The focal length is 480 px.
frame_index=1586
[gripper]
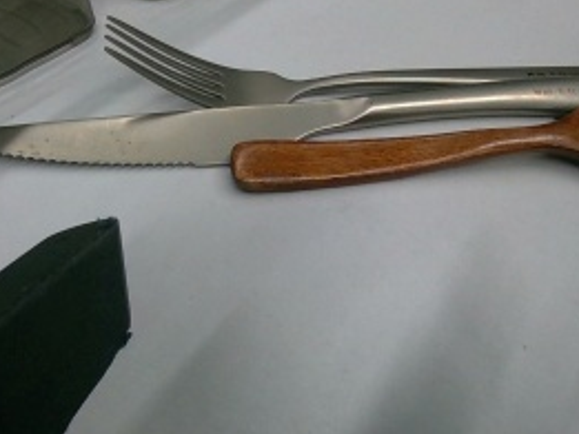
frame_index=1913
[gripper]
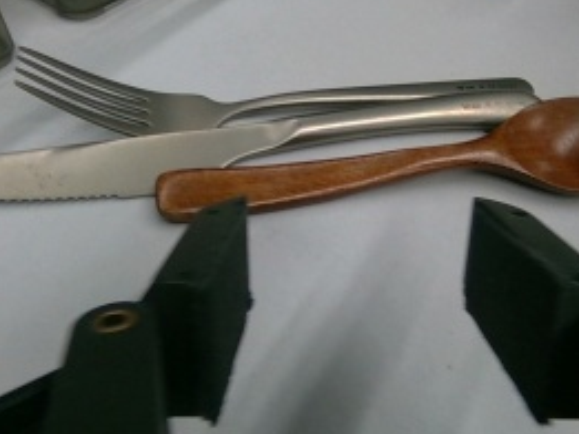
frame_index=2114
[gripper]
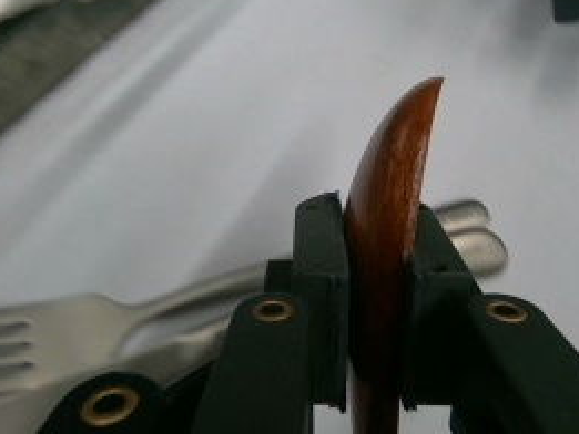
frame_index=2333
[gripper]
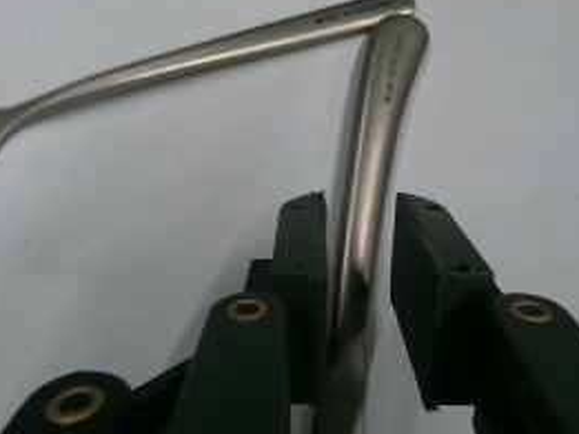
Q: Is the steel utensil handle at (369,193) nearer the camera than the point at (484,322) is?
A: no
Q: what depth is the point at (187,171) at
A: 133 mm
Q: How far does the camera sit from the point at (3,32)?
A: 149 mm
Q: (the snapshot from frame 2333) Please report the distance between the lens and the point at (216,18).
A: 156 mm
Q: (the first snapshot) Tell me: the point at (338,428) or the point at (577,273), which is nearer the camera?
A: the point at (338,428)
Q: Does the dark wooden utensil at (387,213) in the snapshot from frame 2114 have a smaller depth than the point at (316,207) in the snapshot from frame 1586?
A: yes
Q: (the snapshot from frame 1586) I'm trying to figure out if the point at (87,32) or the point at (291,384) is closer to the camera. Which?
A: the point at (291,384)
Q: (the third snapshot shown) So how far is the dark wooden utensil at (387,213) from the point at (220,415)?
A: 43 mm
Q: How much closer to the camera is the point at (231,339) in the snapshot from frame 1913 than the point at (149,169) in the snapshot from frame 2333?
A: 48 mm
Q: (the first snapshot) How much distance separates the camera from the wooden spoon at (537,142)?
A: 155 mm
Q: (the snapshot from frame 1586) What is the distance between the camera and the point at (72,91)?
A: 166 mm
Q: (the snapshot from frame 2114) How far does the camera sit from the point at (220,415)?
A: 51 mm
